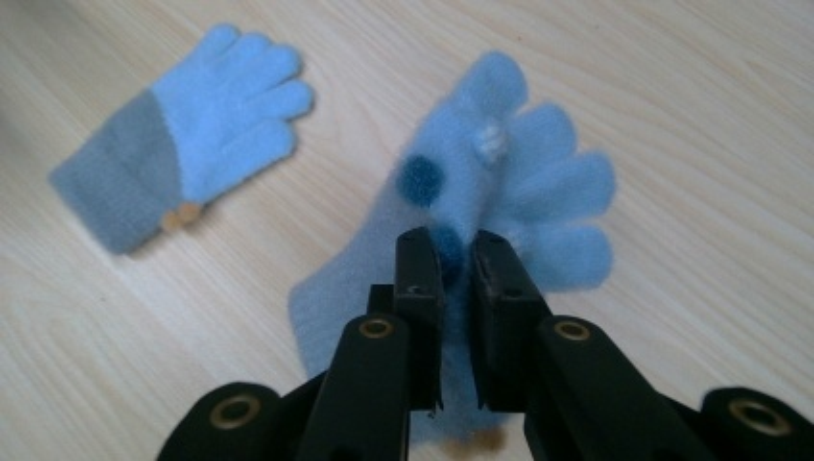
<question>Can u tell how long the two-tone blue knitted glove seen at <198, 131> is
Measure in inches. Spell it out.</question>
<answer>five inches</answer>
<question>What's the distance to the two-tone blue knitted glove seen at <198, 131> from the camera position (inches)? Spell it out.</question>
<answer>eight inches</answer>
